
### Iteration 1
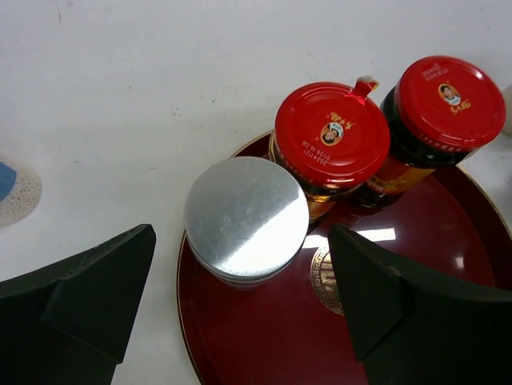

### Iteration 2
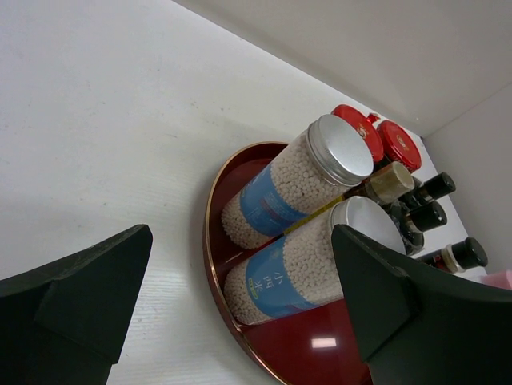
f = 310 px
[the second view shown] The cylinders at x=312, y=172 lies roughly 10.1 cm from the fingertips.
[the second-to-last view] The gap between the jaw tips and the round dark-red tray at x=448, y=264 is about 24.3 cm.
